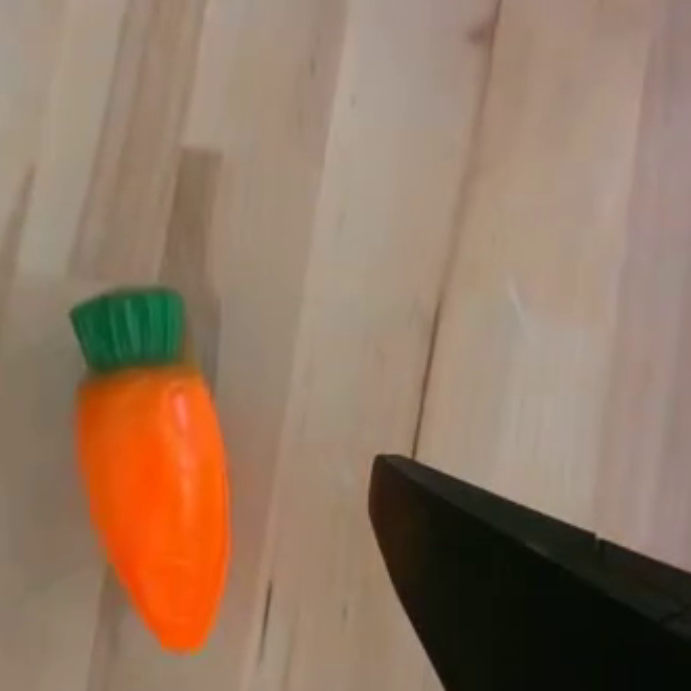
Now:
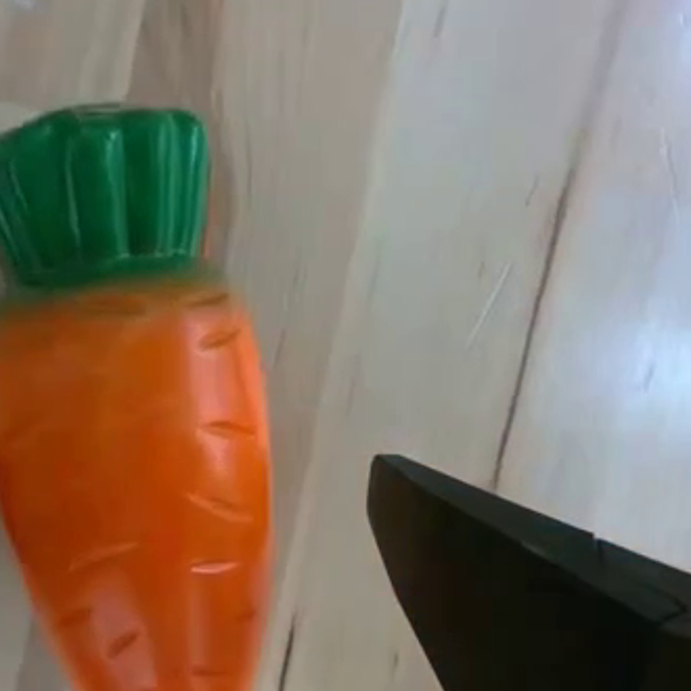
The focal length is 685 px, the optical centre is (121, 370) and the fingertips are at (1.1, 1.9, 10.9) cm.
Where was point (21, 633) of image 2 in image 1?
[102, 569]
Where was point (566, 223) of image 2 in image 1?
[442, 323]
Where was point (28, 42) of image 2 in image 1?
[106, 253]
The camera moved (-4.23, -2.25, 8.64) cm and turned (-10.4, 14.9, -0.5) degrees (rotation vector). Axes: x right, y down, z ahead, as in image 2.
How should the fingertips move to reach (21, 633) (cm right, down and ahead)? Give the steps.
Match in image 1: (102, 569)
Lens distortion: small
Without the rotation = (102, 569) rotated by (10.4, -14.9, 0.5) degrees = (-79, 443)
Parallax in y = 443 − 633 = -190 px
Pixels from centre = 443 − 370 = 73 px
Depth = (focal length × move down − pixels from centre × move ahead) / parallax = (685 × (-2.25) − 73 × 8.64) / (-190) = (-1541.25 − 630.72) / (-190) = -2171.97 / (-190) = 11.4 cm
Right of the camera = (x − centre x) × depth / focal length = (21 − 121) × 11.4 / 685 = -1.7 cm
Down from the camera = (y − centre y) × depth / focal length = (633 − 370) × 11.4 / 685 = 4.4 cm
Offset = (right, down, depth) − fingertips = (-1.7, 4.4, 11.4) − (1.1, 1.9, 10.9) = (-2.8, 2.5, 0.5) cm
Would the fingertips close on that exact spot? no
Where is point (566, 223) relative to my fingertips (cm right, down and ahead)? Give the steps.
Match in image 1: (442, 323)
Lens distortion: small
Without the rotation = (442, 323) rotated by (10.4, -14.9, 0.5) degrees = (251, 206)
Parallax in x = 251 − 566 = -315 px
Pixels from centre = 251 − 121 = 130 px
Depth = (focal length × move right − pixels from centre × move ahead) / parallax = (685 × (-4.23) − 130 × 8.64) / (-315) = (-2897.55 − 1123.2) / (-315) = -4020.75 / (-315) = 12.8 cm
Right of the camera = (x − centre x) × depth / focal length = (566 − 121) × 12.8 / 685 = 8.3 cm
Down from the camera = (y − centre y) × depth / focal length = (223 − 370) × 12.8 / 685 = -2.7 cm
Offset = (right, down, depth) − fingertips = (8.3, -2.7, 12.8) − (1.1, 1.9, 10.9) = (7.2, -4.6, 1.9) cm
Would the fingertips close on that exact spot? no
